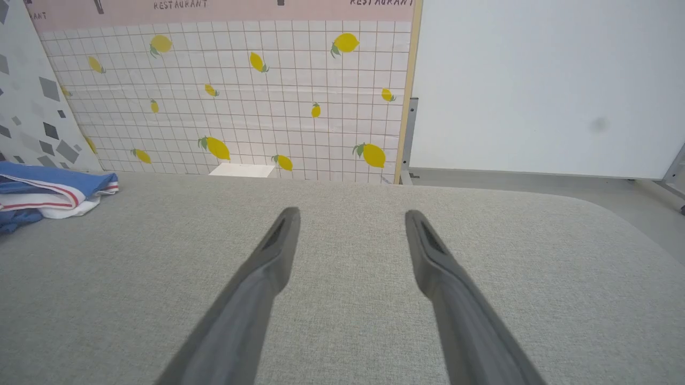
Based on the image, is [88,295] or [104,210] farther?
[104,210]

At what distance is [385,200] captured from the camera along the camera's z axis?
1.305 feet

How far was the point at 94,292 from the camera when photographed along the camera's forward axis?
0.251 metres

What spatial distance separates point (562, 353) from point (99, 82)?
130.0cm

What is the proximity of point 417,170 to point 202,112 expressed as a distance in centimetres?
83.3

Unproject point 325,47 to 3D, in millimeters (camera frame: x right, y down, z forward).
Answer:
(-45, -405, 739)

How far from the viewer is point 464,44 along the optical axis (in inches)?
33.12

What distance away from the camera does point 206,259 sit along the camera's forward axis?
288 millimetres

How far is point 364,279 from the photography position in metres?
0.270

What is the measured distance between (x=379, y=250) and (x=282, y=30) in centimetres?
69.9

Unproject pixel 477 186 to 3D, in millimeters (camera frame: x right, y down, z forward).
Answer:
(531, -17, 1022)

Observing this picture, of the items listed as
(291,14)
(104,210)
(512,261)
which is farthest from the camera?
(291,14)

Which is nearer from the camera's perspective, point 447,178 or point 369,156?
point 369,156

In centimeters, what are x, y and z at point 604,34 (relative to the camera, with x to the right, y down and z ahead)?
(82.4, -49.1, 77.4)

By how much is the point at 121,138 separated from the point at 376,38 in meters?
0.984

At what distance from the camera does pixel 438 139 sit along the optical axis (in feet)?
3.343

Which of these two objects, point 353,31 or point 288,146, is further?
point 288,146

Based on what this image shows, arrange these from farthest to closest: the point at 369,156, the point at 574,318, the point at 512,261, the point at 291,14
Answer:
1. the point at 369,156
2. the point at 291,14
3. the point at 512,261
4. the point at 574,318

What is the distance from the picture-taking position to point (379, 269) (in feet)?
0.923

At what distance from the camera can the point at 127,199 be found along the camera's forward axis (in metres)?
0.398

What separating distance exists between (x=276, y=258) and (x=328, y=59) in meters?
0.779

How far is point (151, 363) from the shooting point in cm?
19.7

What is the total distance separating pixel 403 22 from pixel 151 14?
0.719 meters
